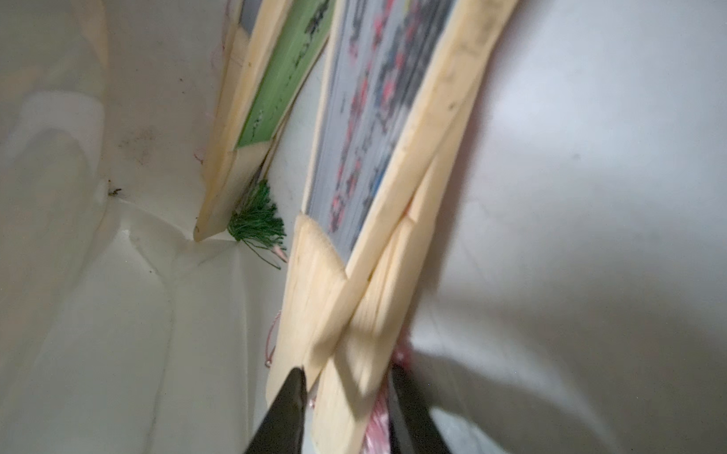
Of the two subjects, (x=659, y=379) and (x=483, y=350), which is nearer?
(x=659, y=379)

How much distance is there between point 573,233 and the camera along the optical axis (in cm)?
5.6

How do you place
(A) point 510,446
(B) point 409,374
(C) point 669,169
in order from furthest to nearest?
(B) point 409,374
(A) point 510,446
(C) point 669,169

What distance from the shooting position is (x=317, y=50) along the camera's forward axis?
5.61 inches

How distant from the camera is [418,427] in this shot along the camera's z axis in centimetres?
7.1

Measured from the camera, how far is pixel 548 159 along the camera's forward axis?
0.06m

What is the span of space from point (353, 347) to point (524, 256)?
0.181 feet

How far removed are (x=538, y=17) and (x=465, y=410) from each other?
0.08 metres

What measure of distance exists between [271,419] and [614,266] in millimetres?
77

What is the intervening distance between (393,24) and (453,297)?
6.3 centimetres

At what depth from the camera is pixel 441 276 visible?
0.272 ft

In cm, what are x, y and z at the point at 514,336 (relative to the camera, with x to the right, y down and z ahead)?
(3.3, 2.2, 6.6)

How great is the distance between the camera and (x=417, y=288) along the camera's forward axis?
3.40 inches

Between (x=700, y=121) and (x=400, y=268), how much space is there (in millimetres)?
56

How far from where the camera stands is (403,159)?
0.06 metres

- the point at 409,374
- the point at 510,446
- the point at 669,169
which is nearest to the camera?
the point at 669,169

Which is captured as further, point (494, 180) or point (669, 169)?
point (494, 180)

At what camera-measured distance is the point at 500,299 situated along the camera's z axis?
0.07 metres

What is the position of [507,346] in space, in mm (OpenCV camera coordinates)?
(32, 24, 68)

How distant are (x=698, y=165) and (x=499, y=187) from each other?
0.03 meters

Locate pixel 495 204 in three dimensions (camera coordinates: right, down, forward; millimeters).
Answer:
(30, -5, 69)

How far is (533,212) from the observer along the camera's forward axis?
0.06m
